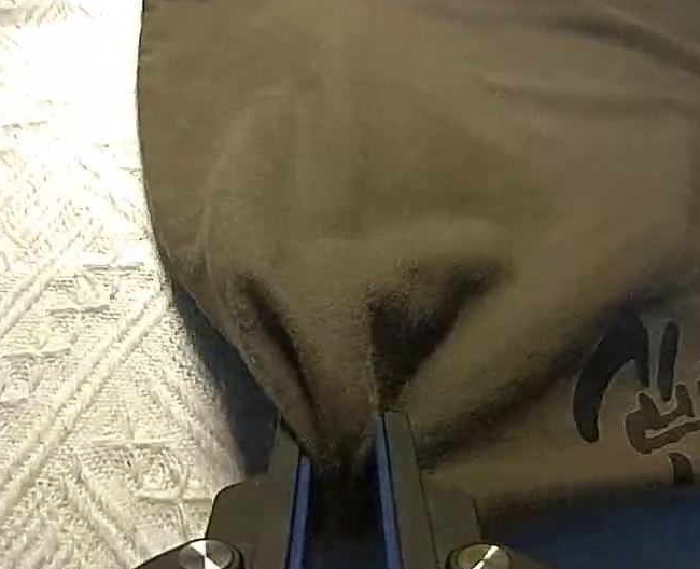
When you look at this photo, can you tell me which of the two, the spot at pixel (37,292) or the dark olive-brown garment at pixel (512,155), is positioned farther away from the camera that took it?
the dark olive-brown garment at pixel (512,155)

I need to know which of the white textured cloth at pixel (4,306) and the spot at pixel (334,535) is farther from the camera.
the white textured cloth at pixel (4,306)

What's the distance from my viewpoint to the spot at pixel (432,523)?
roughly 8.7cm

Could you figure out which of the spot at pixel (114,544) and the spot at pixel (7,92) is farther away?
the spot at pixel (7,92)

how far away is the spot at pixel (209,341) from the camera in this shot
roughly 16.0cm

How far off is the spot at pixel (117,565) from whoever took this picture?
roughly 12.2cm

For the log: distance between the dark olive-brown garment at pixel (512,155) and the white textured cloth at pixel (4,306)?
roughly 16.2cm

